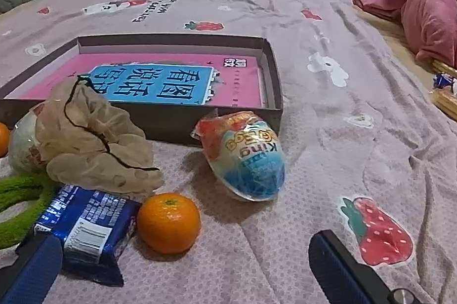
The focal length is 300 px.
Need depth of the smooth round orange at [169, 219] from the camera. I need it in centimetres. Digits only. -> 18
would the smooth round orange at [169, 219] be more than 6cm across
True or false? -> false
